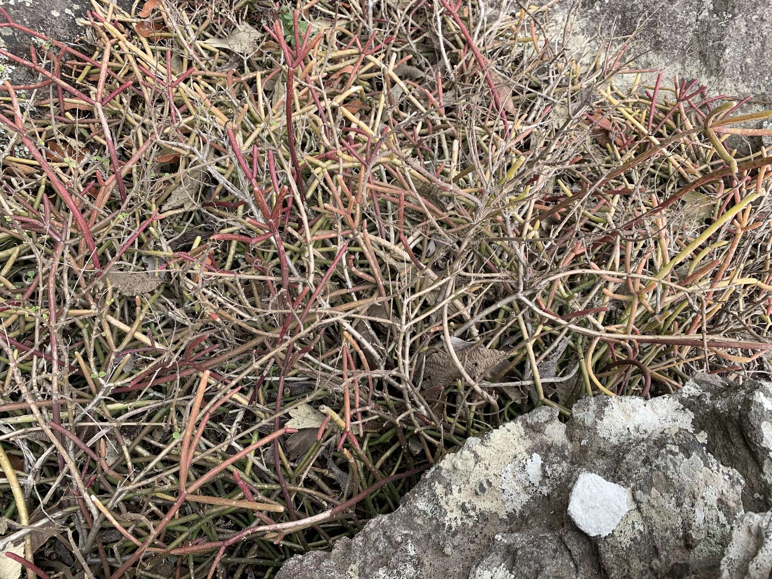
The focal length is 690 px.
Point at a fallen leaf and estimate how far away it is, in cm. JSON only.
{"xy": [238, 39], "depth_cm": 71.5}
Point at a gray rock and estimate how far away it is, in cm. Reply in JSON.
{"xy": [597, 504], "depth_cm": 45.6}
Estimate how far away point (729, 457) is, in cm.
46.8
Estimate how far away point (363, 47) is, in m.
0.718
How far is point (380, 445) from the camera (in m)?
0.593
